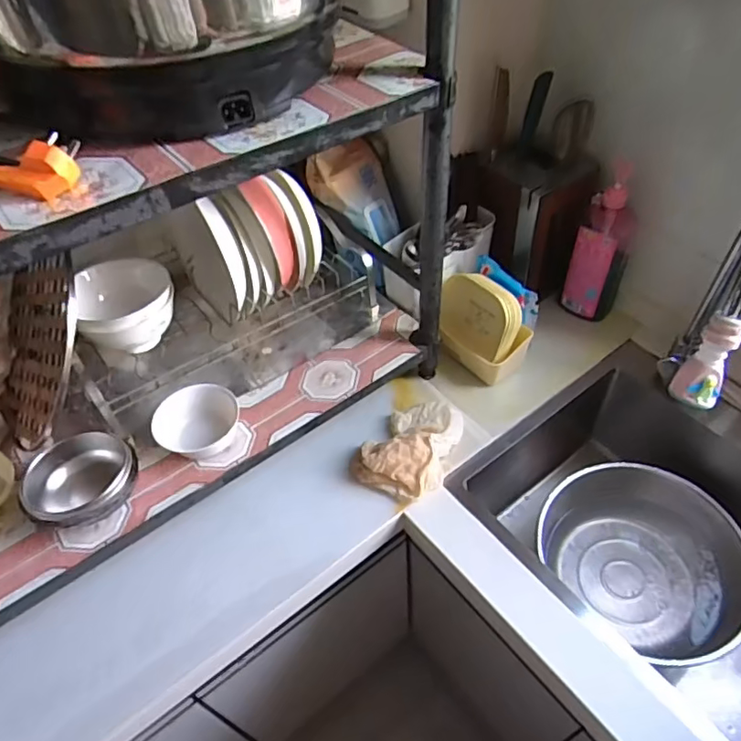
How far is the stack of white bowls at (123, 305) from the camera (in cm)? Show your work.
Edge pixels: (76, 305), (173, 305)
Physical size ≈ 13.4 cm
Size in pixels = 173 − 76 = 97 px
Focal length ≈ 560 px
Distance = focal length × physical size / size in pixels = 560 × 13.4 / 97 = 77.4 cm
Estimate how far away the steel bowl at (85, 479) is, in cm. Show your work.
Edge pixels: (20, 479), (134, 479)
Physical size ≈ 13.8 cm
Size in pixels = 134 − 20 = 114 px
Distance = focal length × physical size / size in pixels = 560 × 13.8 / 114 = 67.8 cm
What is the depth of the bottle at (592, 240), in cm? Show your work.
Edge pixels: (625, 162), (583, 318)
Physical size ≈ 26.9 cm
Size in pixels = √((625 − 583)² + (318 − 162)²) = 162 px
Distance = focal length × physical size / size in pixels = 560 × 26.9 / 162 = 93.0 cm
